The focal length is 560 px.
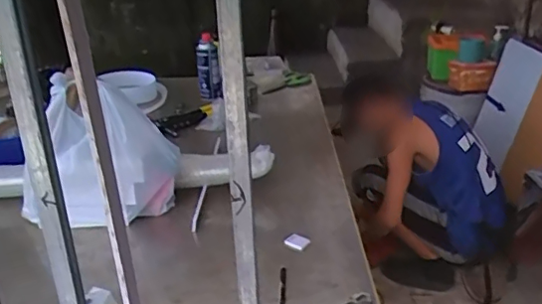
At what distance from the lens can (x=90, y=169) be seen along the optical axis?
979mm

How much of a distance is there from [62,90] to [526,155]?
174.8 cm

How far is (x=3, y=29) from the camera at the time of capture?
18.24 inches

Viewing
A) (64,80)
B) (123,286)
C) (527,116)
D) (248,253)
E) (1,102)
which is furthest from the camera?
(527,116)

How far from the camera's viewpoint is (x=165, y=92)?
65.16 inches

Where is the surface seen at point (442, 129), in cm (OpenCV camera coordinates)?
(57.4, -7.5, 186.6)

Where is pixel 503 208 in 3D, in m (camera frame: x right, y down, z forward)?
(0.778, 0.188, 1.857)

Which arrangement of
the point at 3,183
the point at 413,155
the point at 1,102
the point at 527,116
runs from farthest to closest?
the point at 527,116
the point at 413,155
the point at 1,102
the point at 3,183

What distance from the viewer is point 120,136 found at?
0.942 metres

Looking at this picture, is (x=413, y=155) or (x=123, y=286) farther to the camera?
(x=413, y=155)

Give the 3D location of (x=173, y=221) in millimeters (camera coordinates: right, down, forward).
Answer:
(-191, 136, 1091)

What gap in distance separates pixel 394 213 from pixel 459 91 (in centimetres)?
96.2

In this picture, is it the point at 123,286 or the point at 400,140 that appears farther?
the point at 400,140

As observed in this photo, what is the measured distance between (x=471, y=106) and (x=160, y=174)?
184.8 cm

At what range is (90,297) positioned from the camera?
836mm

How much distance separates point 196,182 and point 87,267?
0.978ft

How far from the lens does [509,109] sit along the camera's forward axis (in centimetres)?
222.3

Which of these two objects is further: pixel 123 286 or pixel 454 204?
pixel 454 204

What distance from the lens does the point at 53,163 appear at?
52.4 centimetres

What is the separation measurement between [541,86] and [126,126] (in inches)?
65.87

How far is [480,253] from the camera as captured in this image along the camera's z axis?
74.77 inches

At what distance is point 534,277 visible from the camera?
1.828 meters

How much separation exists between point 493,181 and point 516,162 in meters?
0.303
